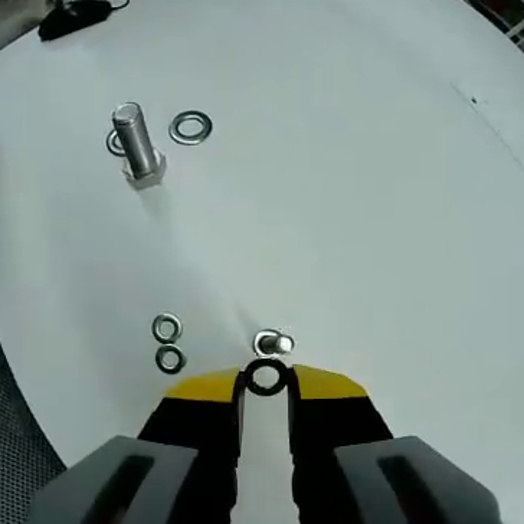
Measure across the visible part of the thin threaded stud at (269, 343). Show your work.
Actual size ≈ 2.8 cm
Endpoints: (252, 343), (294, 343)
Apparent size = 294 − 252 = 42 px
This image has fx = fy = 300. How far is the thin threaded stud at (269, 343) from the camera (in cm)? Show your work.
Distance from the camera = focal length × actual size ÷ apparent size = 300 × 2.8 ÷ 42 = 20.0 cm
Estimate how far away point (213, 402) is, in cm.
8.0
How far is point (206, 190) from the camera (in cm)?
22.4
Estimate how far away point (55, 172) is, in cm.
21.9
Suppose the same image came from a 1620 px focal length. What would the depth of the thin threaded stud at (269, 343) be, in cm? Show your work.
Distance from the camera = focal length × actual size ÷ apparent size = 1620 × 2.8 ÷ 42 = 108.0 cm
